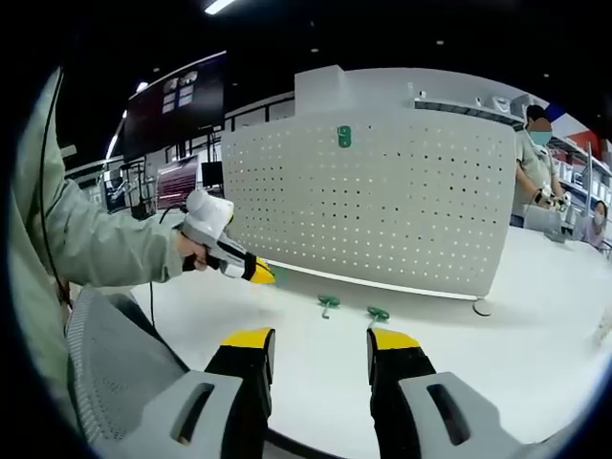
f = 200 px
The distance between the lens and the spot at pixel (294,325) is 13 in.
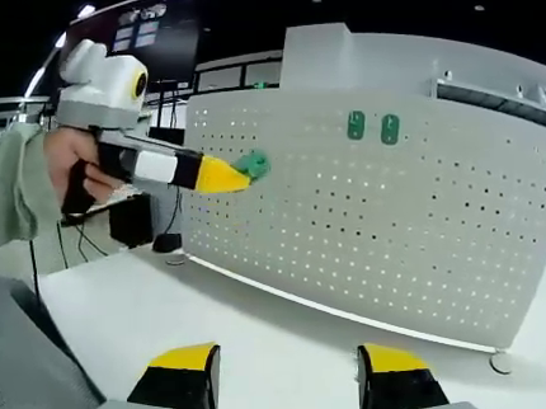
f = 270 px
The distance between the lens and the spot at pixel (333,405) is 9 in.
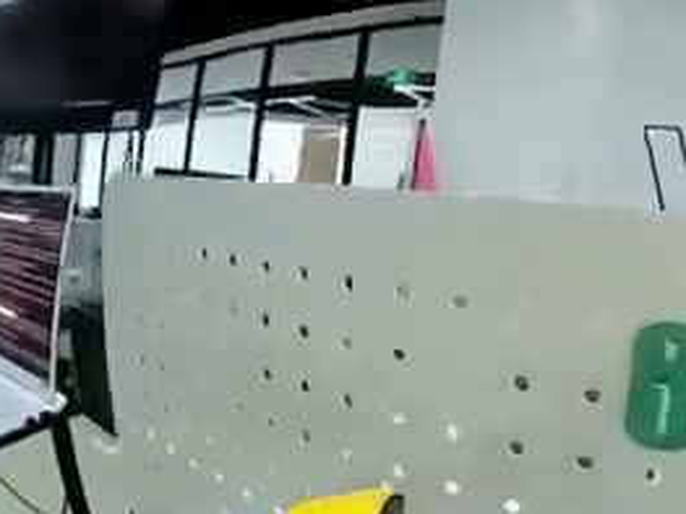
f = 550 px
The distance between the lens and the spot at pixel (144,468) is 15 in.
